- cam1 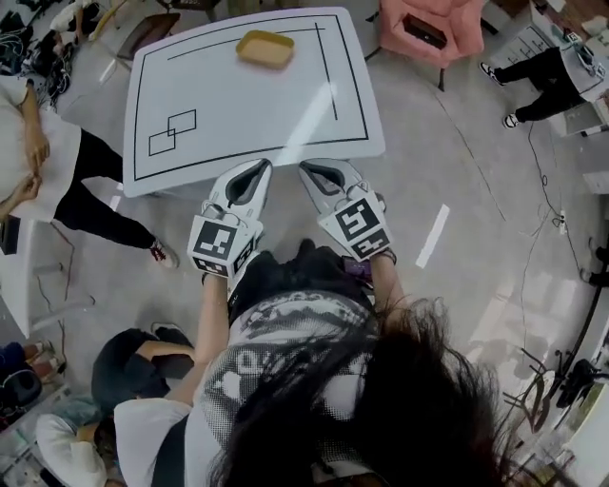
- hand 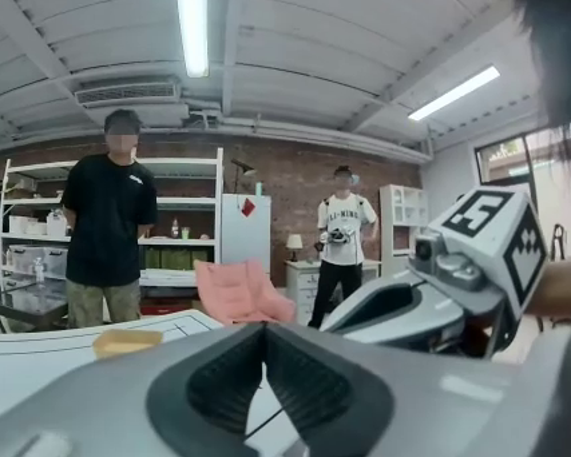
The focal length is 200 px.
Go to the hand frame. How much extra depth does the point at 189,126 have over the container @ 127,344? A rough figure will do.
7 feet

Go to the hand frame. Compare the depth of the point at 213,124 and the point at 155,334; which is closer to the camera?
the point at 155,334

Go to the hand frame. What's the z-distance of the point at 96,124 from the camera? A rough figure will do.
7 feet

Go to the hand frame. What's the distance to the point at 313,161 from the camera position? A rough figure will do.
10 feet

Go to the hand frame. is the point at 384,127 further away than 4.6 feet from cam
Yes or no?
yes

